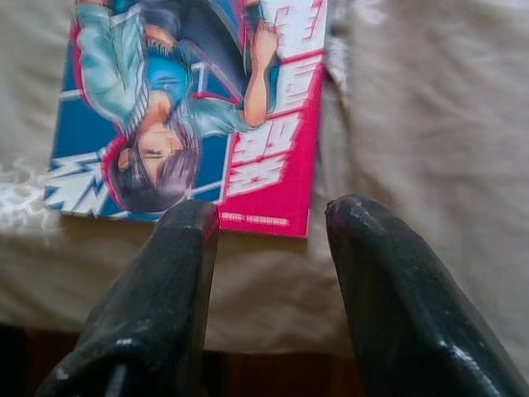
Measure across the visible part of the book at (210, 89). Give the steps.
True span ≈ 14.5 cm
Edge pixels: (64, 75), (320, 100)
Apparent span = √((320 - 64)² + (100 - 75)²) = 257 px
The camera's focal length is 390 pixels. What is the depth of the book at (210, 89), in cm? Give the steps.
Distance from the camera = focal length · true span / apparent span = 390 · 14.5 / 257 = 22.0 cm
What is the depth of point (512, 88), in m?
0.151
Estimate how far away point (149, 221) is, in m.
0.215
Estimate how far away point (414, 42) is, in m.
0.177
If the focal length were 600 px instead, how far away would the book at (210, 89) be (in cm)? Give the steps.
Distance from the camera = focal length · true span / apparent span = 600 · 14.5 / 257 = 33.9 cm
